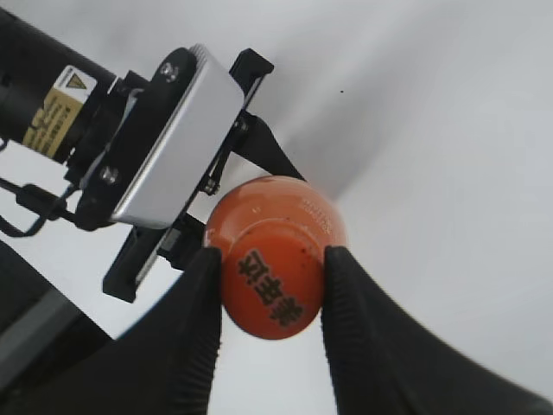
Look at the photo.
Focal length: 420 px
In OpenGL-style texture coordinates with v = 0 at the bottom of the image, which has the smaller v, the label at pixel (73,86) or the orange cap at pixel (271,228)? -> The orange cap
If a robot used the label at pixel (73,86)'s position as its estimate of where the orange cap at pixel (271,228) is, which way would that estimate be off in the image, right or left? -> Left
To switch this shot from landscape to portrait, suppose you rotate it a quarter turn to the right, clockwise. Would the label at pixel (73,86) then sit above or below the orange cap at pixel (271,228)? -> Above
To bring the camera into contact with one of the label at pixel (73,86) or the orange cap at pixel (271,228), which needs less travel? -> The orange cap
